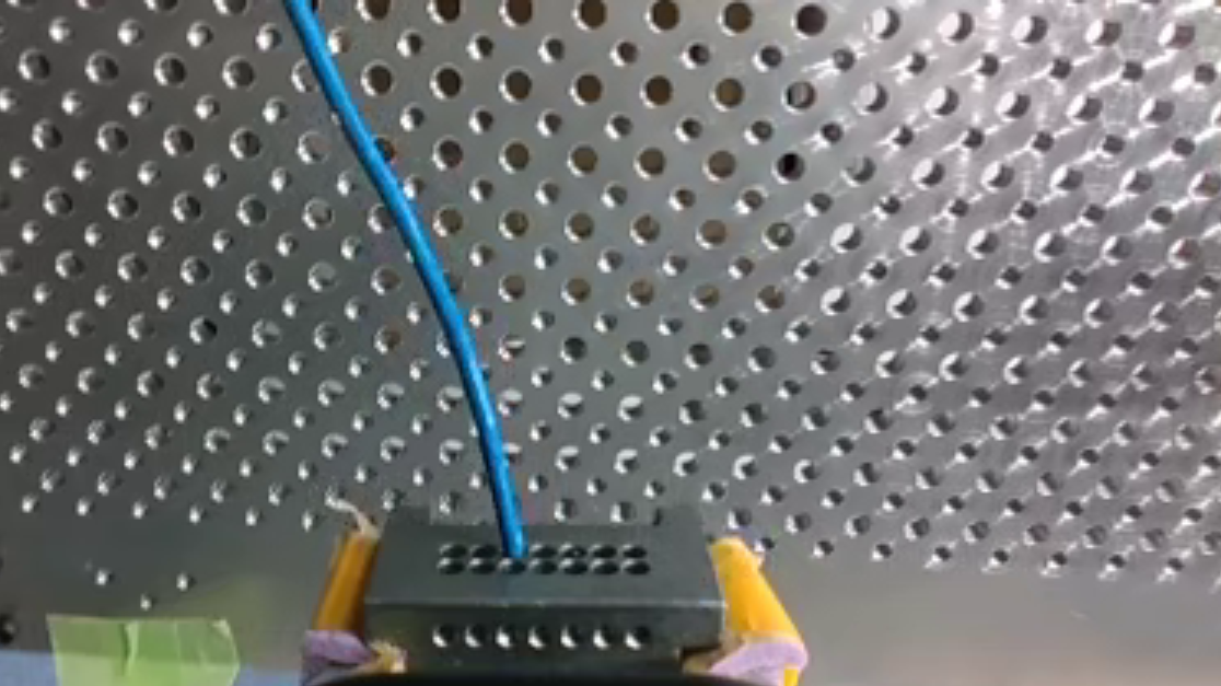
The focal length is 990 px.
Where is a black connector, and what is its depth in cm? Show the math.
Pixel: (490, 625)
Endpoints: (365, 592), (717, 592)
Apparent span = 717 − 365 = 352 px
Actual span ≈ 3.9 cm
Distance from the camera = focal length × actual span ÷ apparent span = 990 × 3.9 ÷ 352 = 11.0 cm
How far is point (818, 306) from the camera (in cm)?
30.5
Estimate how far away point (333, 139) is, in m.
0.291
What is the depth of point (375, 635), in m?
0.110
